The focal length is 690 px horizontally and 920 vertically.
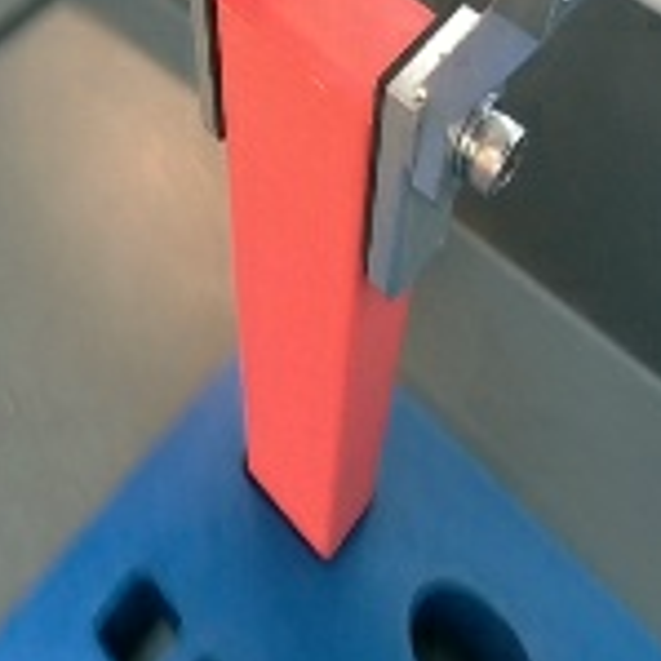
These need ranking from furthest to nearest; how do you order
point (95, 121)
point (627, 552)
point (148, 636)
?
point (95, 121)
point (627, 552)
point (148, 636)

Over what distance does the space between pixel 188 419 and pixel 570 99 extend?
0.639 feet

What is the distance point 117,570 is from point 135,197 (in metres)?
0.182

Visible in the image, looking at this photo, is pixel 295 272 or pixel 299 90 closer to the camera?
pixel 299 90

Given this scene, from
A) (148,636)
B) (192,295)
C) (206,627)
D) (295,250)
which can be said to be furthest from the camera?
(192,295)

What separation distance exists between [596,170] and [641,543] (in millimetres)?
123

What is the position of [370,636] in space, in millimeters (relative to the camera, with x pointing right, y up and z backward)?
(13, -75, -230)

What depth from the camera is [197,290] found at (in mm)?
345

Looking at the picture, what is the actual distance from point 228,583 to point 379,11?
0.526 ft

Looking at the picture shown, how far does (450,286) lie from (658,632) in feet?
0.480

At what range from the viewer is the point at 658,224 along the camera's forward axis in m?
0.309

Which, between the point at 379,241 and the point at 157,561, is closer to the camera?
the point at 379,241

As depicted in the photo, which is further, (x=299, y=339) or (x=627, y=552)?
(x=627, y=552)

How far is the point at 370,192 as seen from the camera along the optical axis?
127 millimetres

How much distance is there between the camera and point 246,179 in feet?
0.486

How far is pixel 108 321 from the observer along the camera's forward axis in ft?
1.095

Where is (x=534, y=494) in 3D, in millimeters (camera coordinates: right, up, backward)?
(88, -54, -309)

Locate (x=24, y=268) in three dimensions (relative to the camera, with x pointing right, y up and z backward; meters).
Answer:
(-0.157, 0.024, -0.344)

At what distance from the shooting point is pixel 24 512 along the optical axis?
290 mm

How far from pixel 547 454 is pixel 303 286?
0.201m

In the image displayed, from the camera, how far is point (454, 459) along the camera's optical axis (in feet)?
0.846

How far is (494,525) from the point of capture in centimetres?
24.8

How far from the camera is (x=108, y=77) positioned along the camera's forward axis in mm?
408
